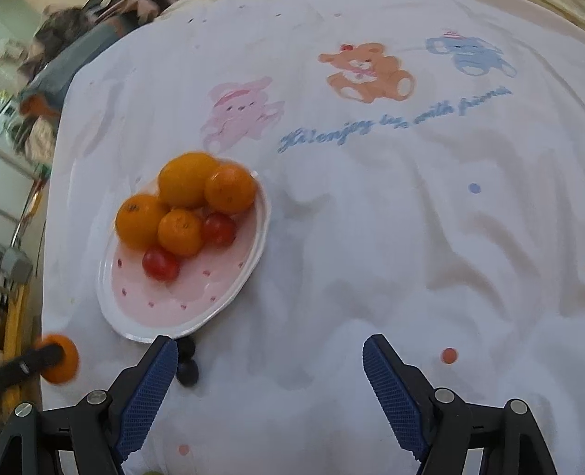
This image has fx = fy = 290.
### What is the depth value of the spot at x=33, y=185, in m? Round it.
Roughly 1.79 m from the viewpoint.

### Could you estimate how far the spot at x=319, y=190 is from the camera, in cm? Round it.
It's about 24 cm away.

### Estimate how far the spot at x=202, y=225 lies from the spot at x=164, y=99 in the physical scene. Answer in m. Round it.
The distance is about 0.30 m.

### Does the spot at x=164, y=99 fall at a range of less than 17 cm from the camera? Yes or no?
no

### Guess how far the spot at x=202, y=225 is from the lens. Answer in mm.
I'd say 244 mm.

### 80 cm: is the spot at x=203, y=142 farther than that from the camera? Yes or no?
no

